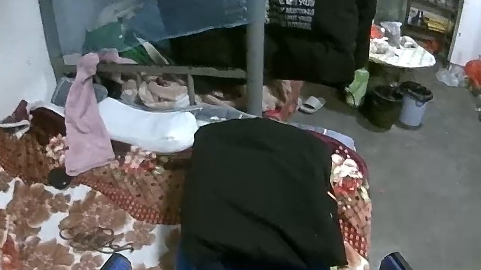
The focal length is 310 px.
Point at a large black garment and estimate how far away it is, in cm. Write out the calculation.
Position in the image: (259, 206)
Edges: (183, 195), (331, 195)
Apparent size = 331 − 183 = 148 px
True size ≈ 26.8 cm
Depth = focal length × true size / apparent size = 310 × 26.8 / 148 = 56.1 cm
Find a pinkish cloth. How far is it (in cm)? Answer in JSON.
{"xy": [90, 151], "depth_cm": 87.9}
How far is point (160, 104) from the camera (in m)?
0.962
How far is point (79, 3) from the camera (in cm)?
86.1
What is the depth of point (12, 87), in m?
0.847
